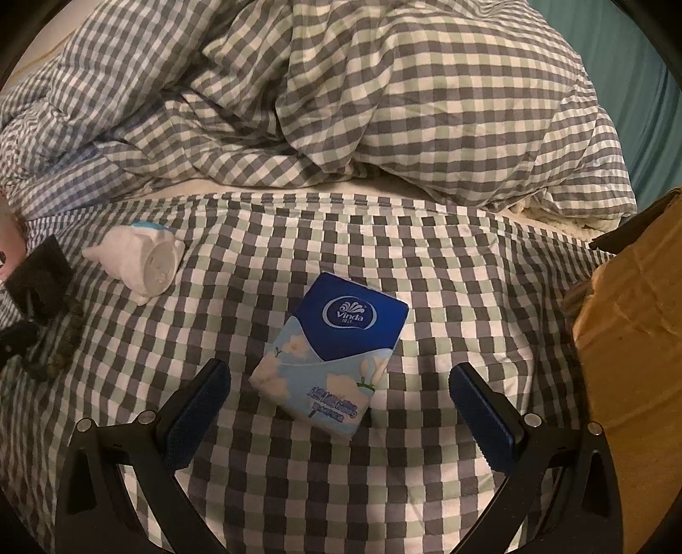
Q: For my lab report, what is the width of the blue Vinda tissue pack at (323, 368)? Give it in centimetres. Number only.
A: 5.1
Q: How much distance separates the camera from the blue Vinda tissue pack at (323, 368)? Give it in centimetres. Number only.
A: 11.1
